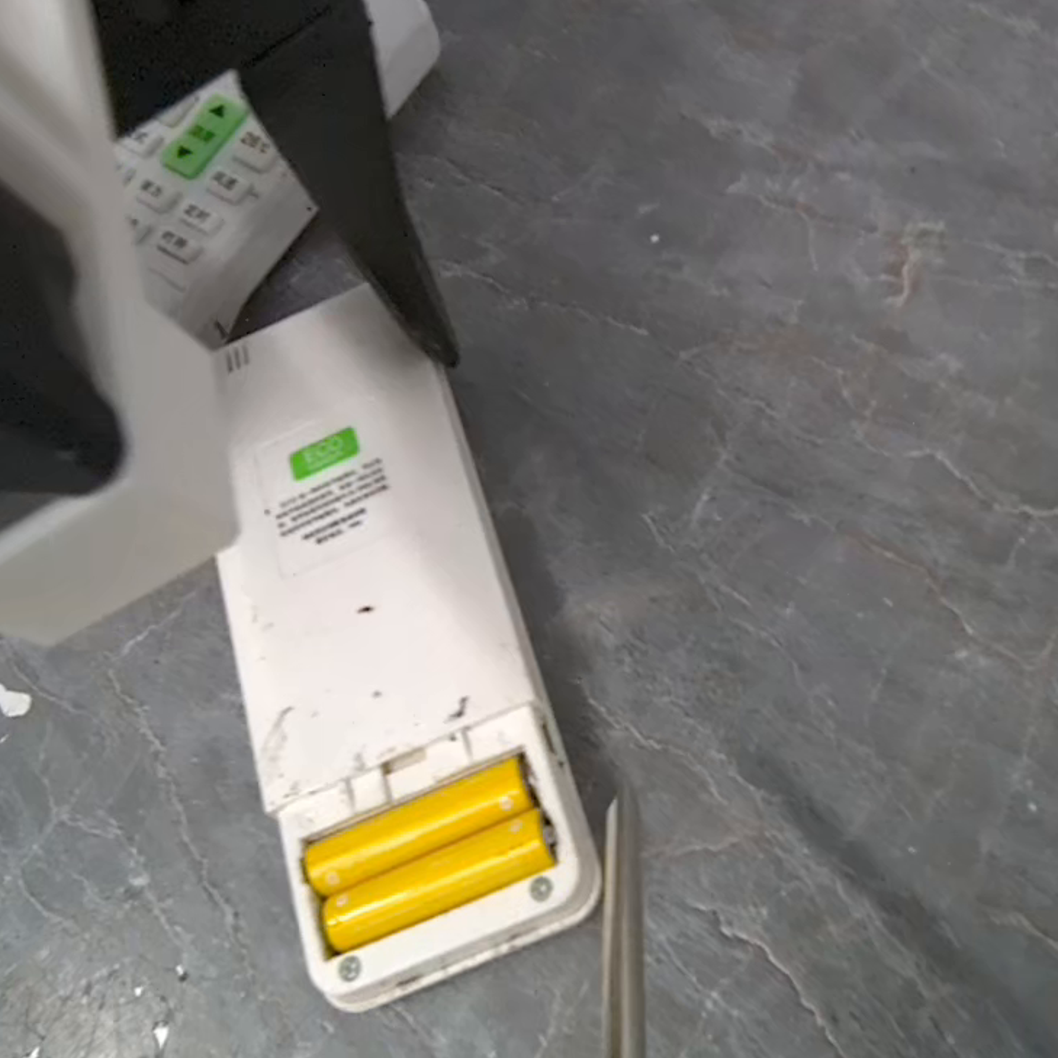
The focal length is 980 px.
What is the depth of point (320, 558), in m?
0.193
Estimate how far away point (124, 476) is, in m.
0.099
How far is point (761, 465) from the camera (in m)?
0.206
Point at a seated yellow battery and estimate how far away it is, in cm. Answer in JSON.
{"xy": [497, 856], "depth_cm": 17.0}
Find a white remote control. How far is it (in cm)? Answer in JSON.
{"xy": [216, 203], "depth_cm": 22.8}
